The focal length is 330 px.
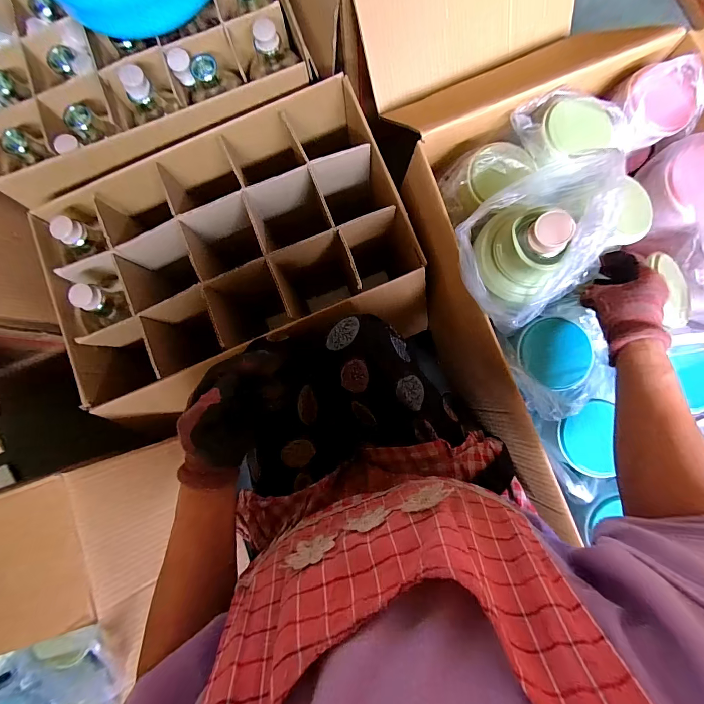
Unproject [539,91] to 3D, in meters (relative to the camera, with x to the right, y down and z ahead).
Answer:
(0.263, -0.366, 0.460)

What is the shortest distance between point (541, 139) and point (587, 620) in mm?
541

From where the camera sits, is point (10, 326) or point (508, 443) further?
point (10, 326)

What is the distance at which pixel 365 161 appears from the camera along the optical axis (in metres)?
0.571

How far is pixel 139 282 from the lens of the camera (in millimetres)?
574

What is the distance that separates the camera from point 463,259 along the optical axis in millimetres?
426

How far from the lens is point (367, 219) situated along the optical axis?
20.41 inches

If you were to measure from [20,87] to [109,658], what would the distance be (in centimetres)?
89.6

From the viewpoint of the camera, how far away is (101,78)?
1.802ft

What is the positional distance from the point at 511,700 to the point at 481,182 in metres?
0.513

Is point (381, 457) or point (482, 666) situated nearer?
point (482, 666)

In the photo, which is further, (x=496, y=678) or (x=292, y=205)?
(x=292, y=205)

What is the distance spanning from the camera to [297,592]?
21.5cm

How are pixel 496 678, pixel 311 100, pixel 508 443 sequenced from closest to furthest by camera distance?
pixel 496 678 < pixel 508 443 < pixel 311 100

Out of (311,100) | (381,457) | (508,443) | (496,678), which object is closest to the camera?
(496,678)

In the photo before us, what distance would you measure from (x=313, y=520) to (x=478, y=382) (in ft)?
1.104

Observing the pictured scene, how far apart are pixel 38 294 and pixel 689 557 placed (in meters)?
0.962

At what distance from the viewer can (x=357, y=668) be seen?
0.170 m

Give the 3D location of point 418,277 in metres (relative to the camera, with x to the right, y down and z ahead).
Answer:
(0.105, -0.118, 0.518)

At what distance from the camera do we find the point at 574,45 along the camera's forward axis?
60.3cm

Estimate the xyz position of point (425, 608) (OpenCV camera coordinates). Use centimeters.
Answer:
(4.3, 14.9, 19.0)

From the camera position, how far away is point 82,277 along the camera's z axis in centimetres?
55.7

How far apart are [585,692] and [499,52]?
0.849 metres
